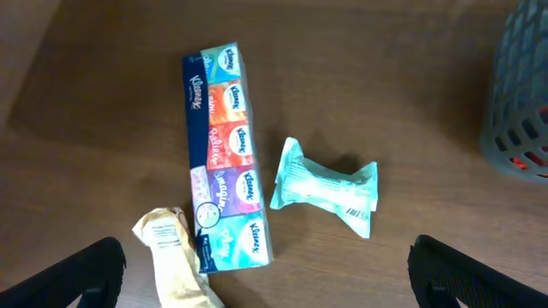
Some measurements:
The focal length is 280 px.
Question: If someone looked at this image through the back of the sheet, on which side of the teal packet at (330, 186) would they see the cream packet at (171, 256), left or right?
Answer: Right.

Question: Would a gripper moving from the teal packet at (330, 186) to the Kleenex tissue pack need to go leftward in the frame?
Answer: Yes.

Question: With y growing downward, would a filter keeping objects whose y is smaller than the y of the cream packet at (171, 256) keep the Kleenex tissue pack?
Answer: Yes.

